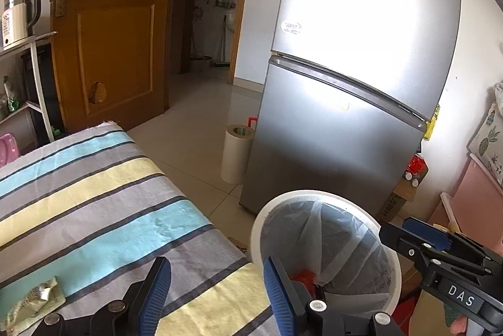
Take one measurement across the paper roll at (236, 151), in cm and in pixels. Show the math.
Actual size ~ 26.9 cm
Edge pixels: (233, 183), (240, 125)
Apparent size = sqrt((240 - 233)**2 + (183 - 125)**2) = 58 px
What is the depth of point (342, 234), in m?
0.370
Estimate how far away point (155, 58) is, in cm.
122.1
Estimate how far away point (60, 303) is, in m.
0.148
